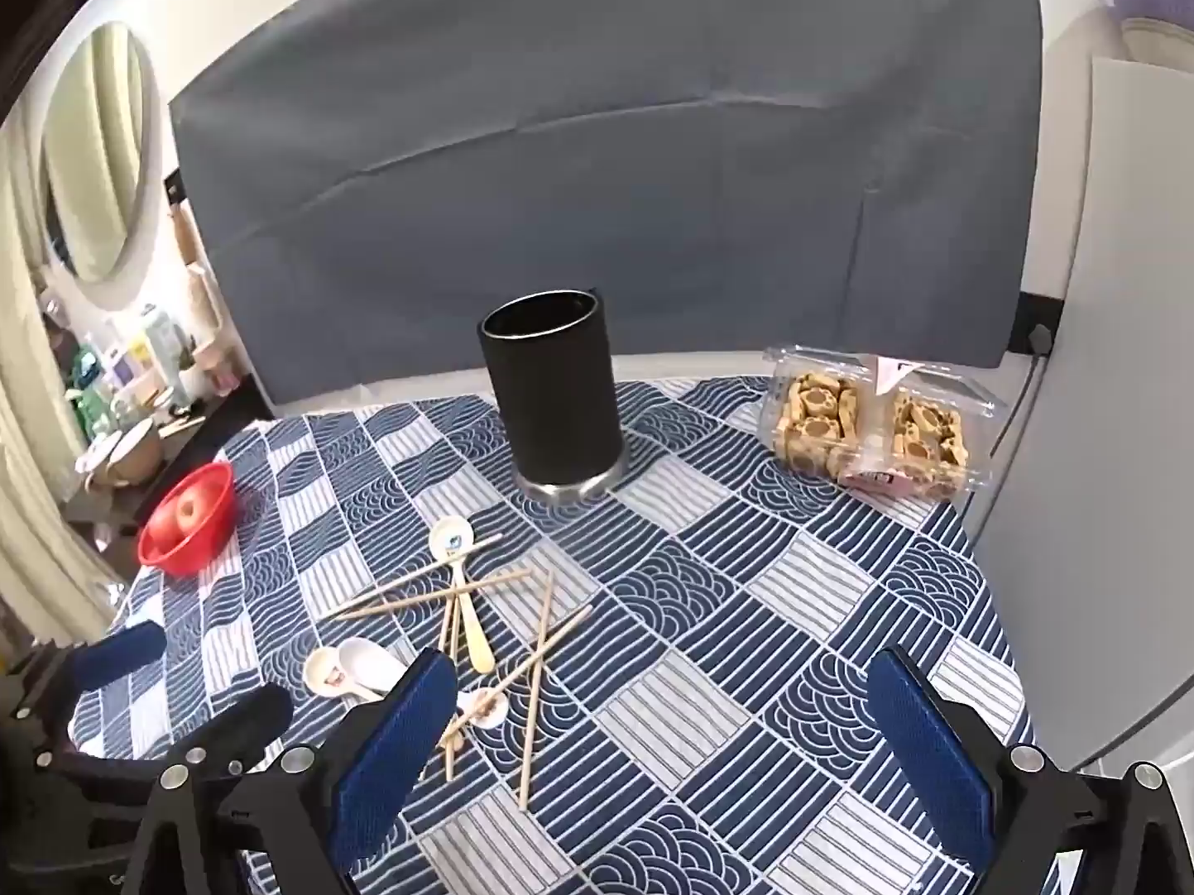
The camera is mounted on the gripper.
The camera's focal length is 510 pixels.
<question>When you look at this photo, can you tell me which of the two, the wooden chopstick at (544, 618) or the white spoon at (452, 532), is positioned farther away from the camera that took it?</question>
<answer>The white spoon</answer>
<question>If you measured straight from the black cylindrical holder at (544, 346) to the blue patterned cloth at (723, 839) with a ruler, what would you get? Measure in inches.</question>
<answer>Approximately 14 in</answer>
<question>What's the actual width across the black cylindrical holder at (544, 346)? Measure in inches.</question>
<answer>Approximately 4 in</answer>
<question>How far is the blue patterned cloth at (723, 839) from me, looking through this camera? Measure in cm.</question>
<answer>Approximately 25 cm</answer>
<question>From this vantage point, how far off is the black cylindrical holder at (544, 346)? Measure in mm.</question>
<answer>Approximately 360 mm</answer>
